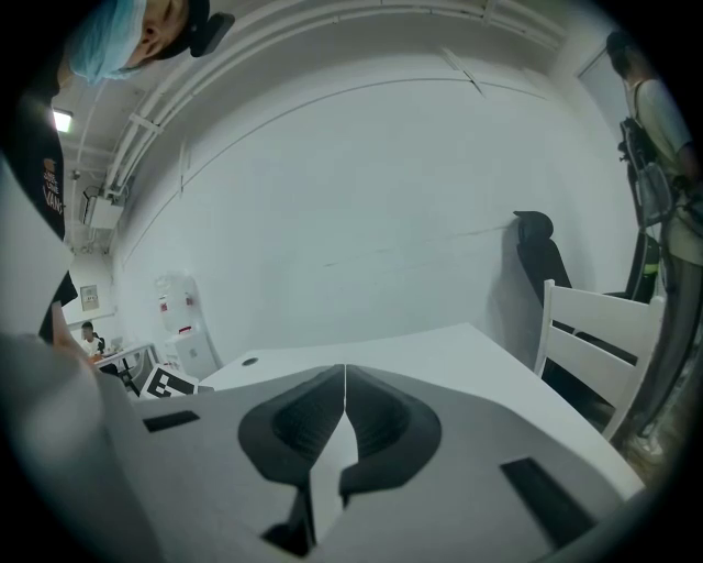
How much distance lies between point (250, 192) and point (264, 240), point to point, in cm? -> Estimated: 33.6 cm.
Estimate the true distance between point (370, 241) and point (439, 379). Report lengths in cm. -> The distance is about 63.9 cm.
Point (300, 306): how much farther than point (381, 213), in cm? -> That's about 11.9 cm.
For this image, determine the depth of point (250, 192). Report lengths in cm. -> Approximately 86.8 cm.
